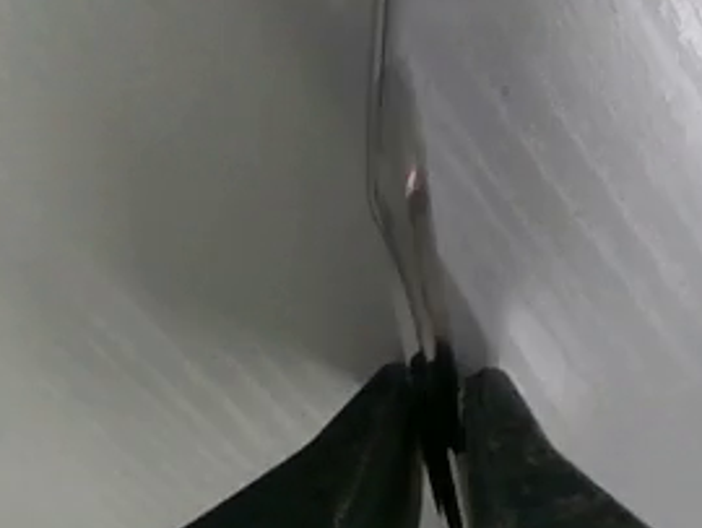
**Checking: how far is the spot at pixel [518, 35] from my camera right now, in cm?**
12.1

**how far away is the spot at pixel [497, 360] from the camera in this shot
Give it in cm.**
14.6

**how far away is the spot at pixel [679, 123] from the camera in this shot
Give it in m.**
0.126

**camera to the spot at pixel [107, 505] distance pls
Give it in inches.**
6.4

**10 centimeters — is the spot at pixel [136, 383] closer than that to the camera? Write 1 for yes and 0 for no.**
0

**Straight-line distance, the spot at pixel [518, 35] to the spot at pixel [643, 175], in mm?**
26

